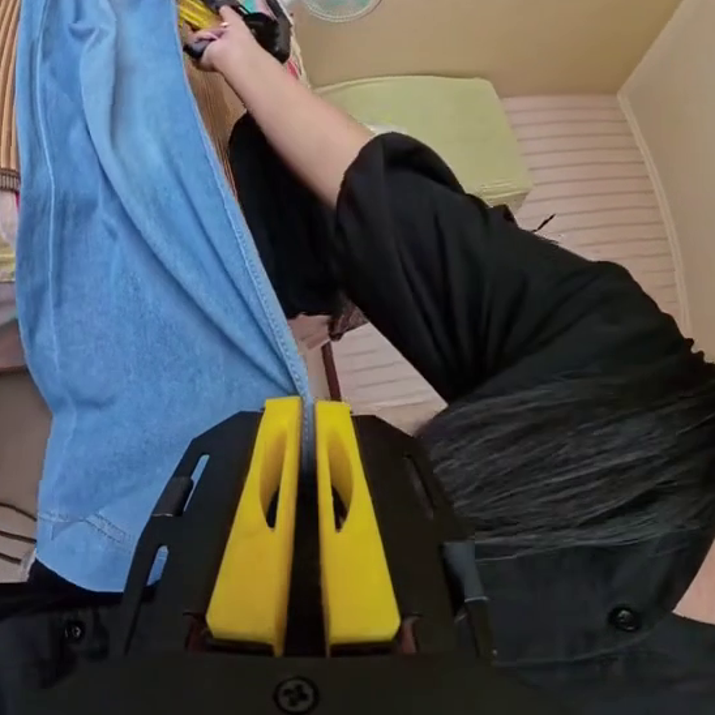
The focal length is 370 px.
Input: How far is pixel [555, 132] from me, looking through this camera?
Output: 2.32 meters
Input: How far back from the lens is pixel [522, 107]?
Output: 2.32 meters
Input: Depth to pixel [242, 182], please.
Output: 0.50 meters
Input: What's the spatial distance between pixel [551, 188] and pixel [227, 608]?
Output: 3.03 meters
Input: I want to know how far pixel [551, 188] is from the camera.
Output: 2.38 meters
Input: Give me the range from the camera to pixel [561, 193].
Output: 2.37 meters
